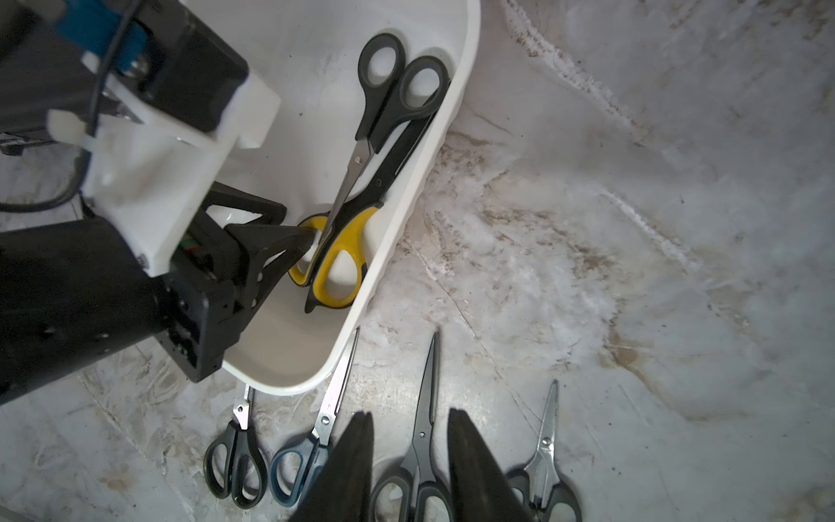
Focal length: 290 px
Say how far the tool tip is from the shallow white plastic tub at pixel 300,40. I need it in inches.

The Euclidean distance from the gripper fingertips to the shallow white plastic tub at pixel 300,40 is 9.8 inches.

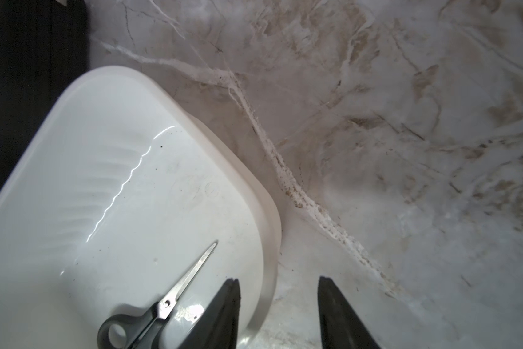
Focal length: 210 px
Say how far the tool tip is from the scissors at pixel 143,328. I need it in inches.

The Euclidean distance from the gripper fingertips to the scissors at pixel 143,328 is 6.2 inches.

